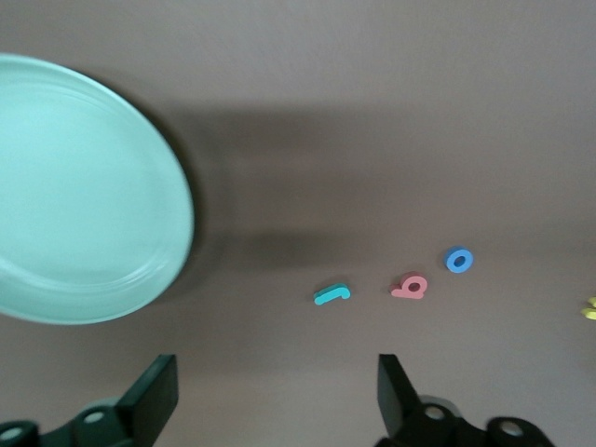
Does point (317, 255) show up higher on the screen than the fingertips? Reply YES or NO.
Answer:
YES.
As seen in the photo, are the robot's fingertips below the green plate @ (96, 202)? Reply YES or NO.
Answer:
YES.
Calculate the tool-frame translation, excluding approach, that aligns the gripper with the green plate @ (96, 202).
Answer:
Left 146 millimeters, up 71 millimeters.
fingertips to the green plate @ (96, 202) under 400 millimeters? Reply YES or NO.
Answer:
YES.
